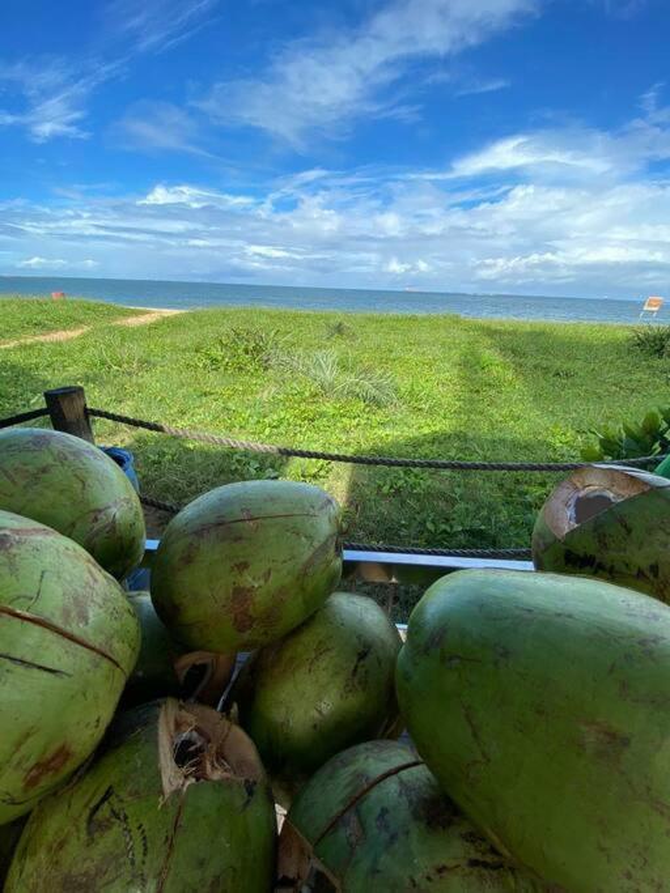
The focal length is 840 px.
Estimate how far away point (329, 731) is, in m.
0.98
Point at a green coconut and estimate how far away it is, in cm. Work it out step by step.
Position in the image: (319, 687)
Edges: (262, 757), (382, 611)
Span in pixels = sqrt((382 - 262)^2 + (757 - 611)^2) = 189 px
Physical span: about 22.5 cm
Distance from the camera = focal length * physical span / span in pixels = 840 * 22.5 / 189 = 100.0 cm
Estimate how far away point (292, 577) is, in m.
0.99
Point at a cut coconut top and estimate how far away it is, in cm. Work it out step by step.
Position in the image: (593, 494)
Edges: (545, 515), (664, 479)
Span in pixels = sqrt((664 - 545)^2 + (515 - 479)^2) = 124 px
Physical span: about 15.7 cm
Distance from the camera = focal length * physical span / span in pixels = 840 * 15.7 / 124 = 106.4 cm
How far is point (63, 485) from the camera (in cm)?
102.8
